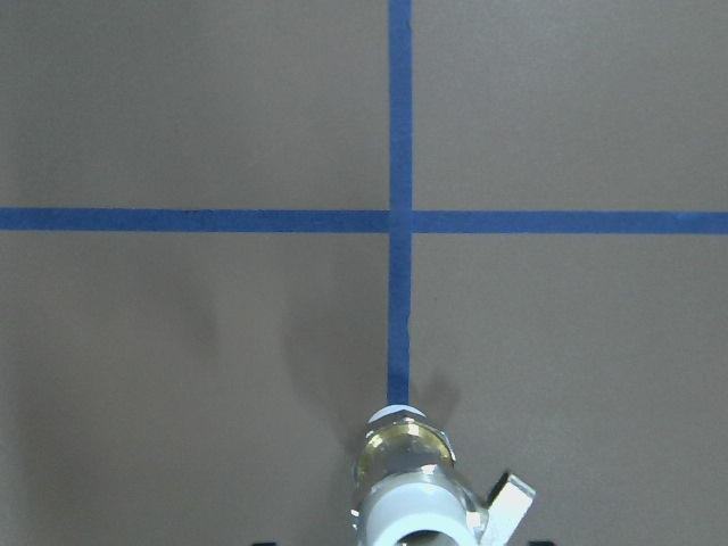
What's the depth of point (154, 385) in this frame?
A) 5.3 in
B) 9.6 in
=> B) 9.6 in
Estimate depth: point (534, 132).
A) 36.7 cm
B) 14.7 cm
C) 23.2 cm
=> C) 23.2 cm
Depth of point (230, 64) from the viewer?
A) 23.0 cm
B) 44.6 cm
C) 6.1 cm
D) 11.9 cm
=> A) 23.0 cm
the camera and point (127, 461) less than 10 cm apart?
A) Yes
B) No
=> B) No
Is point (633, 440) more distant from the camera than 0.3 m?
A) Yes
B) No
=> B) No
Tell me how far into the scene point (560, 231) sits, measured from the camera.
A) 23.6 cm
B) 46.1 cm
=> A) 23.6 cm
